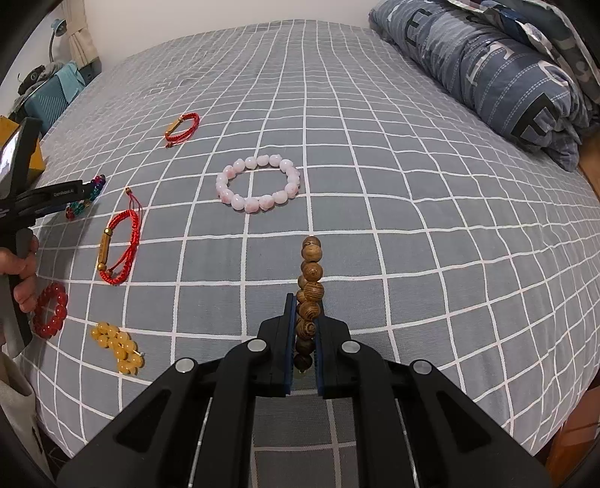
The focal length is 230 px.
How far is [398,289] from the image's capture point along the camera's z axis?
5.95 inches

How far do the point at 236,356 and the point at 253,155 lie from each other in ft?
0.65

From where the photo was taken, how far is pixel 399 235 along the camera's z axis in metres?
0.17

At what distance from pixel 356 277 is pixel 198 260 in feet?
0.37

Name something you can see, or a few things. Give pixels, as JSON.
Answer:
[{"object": "folded blue striped duvet", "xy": [499, 75]}, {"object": "pink bead bracelet", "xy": [259, 183]}, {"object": "red bead bracelet", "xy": [51, 310]}, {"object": "brown wooden-bead bracelet", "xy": [311, 272]}, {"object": "yellow bead bracelet", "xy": [118, 347]}]

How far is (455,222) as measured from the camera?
0.597 feet

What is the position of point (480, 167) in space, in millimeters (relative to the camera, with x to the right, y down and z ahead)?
(224, -99, 223)

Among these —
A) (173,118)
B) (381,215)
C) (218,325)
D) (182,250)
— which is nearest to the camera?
(218,325)

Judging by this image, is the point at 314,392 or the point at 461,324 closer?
the point at 314,392

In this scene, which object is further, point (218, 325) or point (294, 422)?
point (218, 325)

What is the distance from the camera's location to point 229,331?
0.13 m

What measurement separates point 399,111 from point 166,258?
0.36m

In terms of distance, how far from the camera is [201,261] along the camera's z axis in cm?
15.5

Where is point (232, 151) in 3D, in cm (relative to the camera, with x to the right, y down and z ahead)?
(-7.8, -9.8, 22.2)

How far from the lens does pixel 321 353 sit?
7.4 cm

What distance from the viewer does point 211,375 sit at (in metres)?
0.06

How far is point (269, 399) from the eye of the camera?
0.11 m

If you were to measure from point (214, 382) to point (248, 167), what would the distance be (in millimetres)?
189
